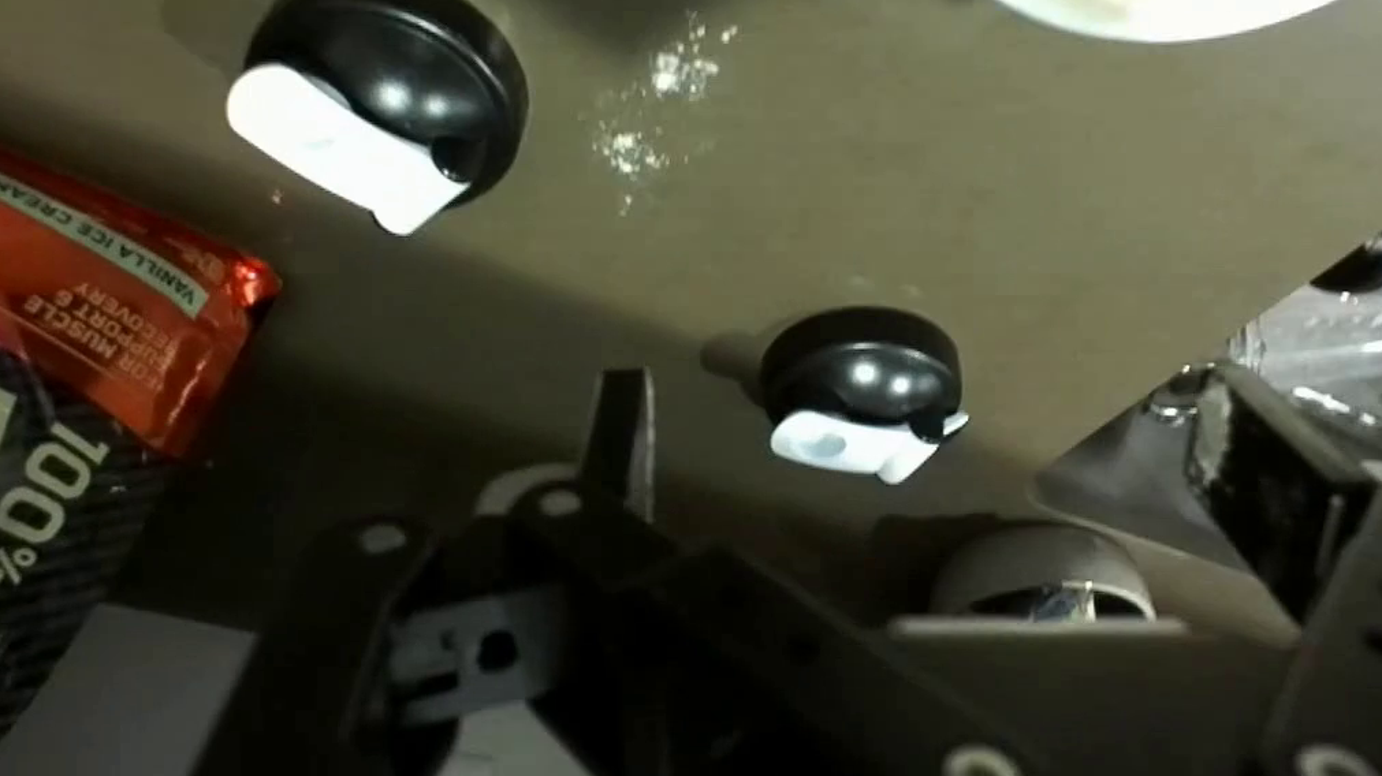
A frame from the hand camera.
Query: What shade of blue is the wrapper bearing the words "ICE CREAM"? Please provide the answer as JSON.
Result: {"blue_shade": null, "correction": "The wrapper is not blue; it is red-orange."}
Query: Where along the depth axis is the black lid at (861, 350), counting from the camera, in centimetres? Digits only.
Result: 44.0
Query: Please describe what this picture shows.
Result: The picture shows a dark robotic gripper above a brownish surface holding two rounded black objects with white attachments, packaged items on the left, clear plastic on the right, and a scattering of pale specks.
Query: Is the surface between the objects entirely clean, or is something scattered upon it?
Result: The surface is not entirely clean, as pale specks are scattered upon it.
